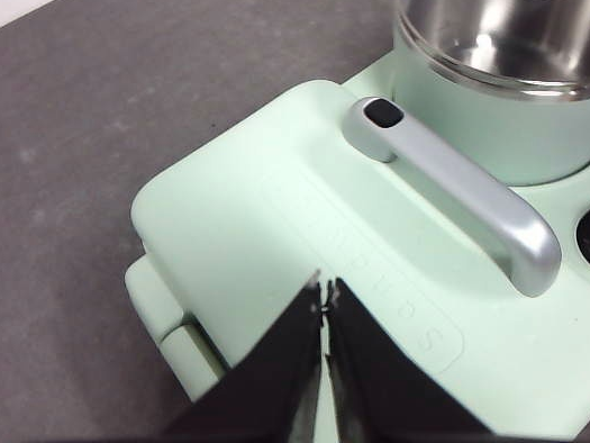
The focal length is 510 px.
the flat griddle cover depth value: 287 millimeters
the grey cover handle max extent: 138 millimeters
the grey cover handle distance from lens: 255 millimeters
